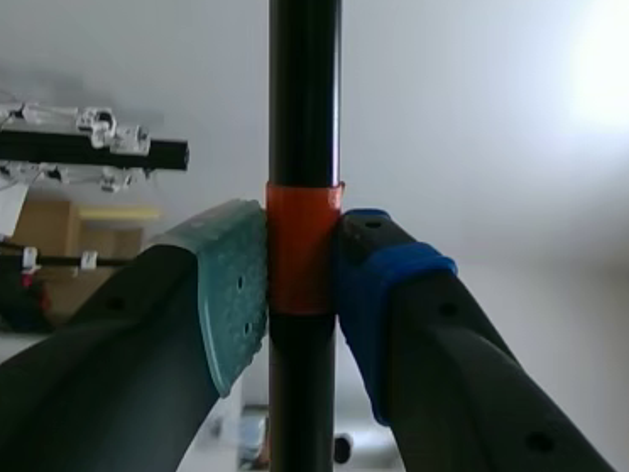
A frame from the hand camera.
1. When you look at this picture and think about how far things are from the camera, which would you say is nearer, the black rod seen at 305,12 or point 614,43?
The black rod seen at 305,12
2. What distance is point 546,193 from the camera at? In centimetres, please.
~222.7 centimetres
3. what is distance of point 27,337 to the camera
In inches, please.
~92.8 inches
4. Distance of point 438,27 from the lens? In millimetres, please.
~1597 millimetres
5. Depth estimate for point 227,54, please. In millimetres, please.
~1706 millimetres
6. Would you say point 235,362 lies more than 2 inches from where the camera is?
Yes
